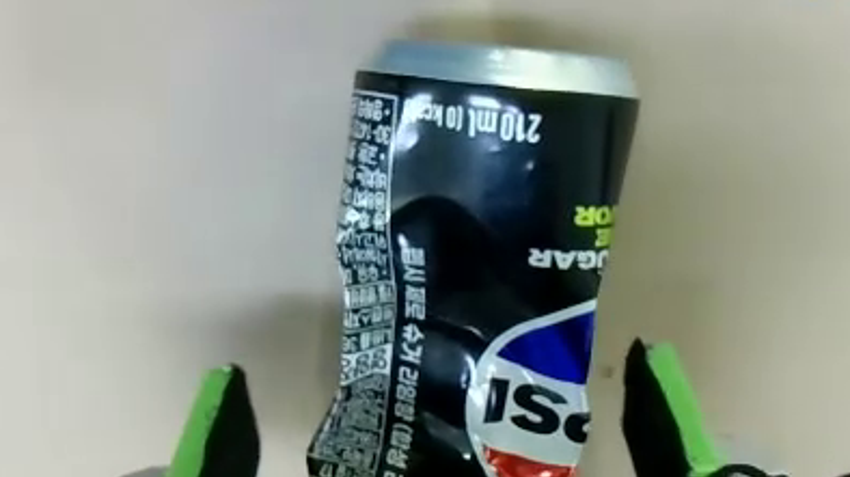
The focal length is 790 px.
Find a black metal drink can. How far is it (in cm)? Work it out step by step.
Location: (477, 363)
Endpoints: (342, 327), (592, 358)
Span in pixels = √((592 − 342)² + (358 − 327)²) = 252 px
Real span ≈ 4.5 cm
Distance from the camera = focal length × real span ÷ span in pixels = 790 × 4.5 ÷ 252 = 14.1 cm
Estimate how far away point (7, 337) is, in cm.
18.8
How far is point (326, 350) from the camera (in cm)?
18.1
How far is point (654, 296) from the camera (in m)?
0.17
